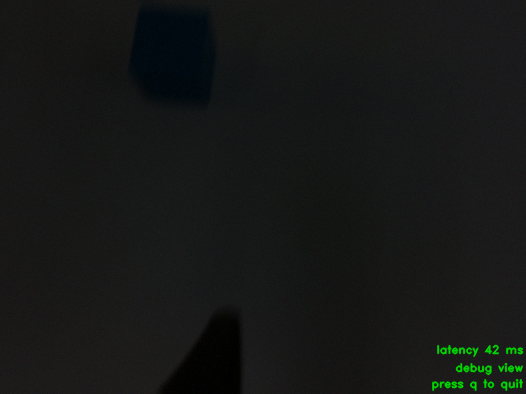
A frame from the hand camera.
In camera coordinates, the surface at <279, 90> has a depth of 40 centimetres.
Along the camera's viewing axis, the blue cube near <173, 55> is 35 centimetres out.
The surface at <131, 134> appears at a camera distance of 39 centimetres.
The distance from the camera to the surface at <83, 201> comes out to 38 centimetres.
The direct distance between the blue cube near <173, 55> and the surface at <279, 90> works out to 9 centimetres.
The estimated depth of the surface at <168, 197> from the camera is 38 centimetres.
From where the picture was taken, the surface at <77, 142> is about 39 centimetres away.
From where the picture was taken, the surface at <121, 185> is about 38 centimetres away.
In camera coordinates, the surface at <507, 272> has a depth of 36 centimetres.
